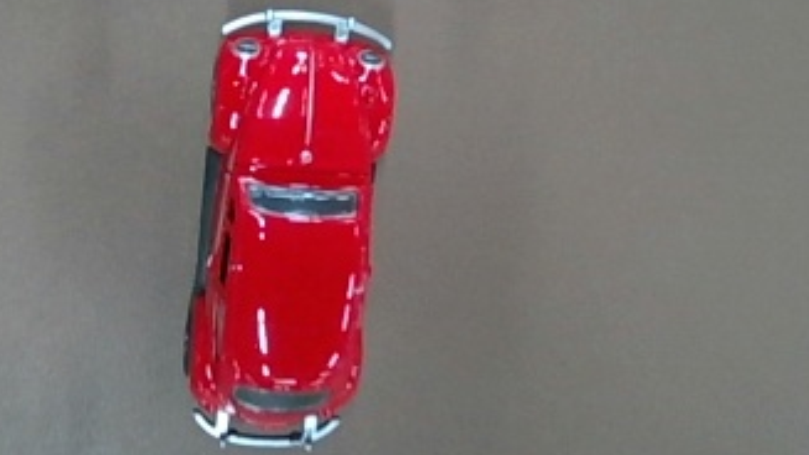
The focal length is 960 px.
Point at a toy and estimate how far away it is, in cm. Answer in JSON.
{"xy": [300, 87], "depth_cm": 23.0}
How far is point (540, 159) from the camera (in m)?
0.265
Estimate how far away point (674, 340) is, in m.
0.280
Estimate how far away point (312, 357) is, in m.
0.236
